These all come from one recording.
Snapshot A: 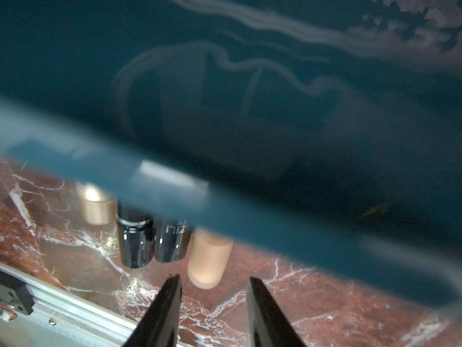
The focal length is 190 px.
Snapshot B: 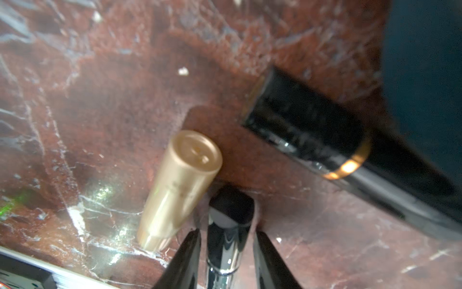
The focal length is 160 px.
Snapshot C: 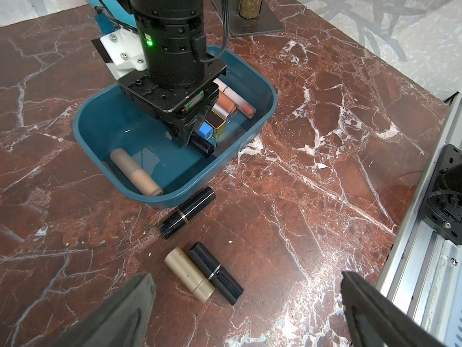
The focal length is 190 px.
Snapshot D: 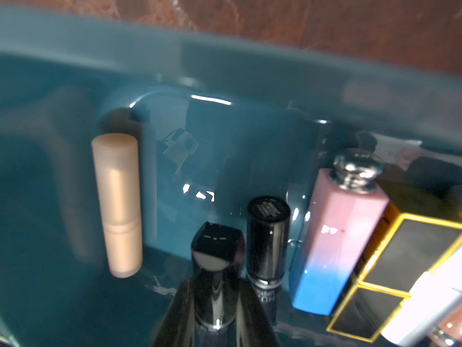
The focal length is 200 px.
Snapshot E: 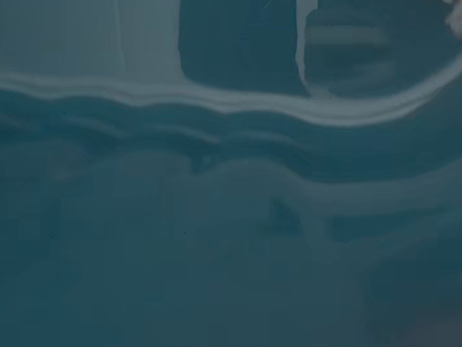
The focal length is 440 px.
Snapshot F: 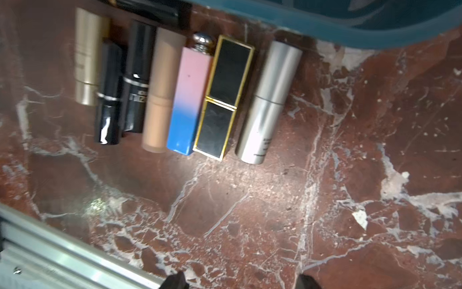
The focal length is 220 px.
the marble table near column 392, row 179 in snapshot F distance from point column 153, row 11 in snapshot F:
198 mm
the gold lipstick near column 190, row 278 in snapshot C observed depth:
221 mm
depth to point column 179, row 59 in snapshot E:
87 mm
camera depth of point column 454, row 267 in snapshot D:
84 mm
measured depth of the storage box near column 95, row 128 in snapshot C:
260 mm
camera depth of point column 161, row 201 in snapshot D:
118 mm
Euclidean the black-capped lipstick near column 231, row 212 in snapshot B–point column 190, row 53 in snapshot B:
60 mm
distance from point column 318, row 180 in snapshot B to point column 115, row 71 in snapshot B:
91 mm
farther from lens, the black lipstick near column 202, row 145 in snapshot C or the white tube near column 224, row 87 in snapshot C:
The white tube
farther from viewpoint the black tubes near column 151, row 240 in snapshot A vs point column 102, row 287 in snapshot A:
Point column 102, row 287 in snapshot A
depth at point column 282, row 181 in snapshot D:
101 mm
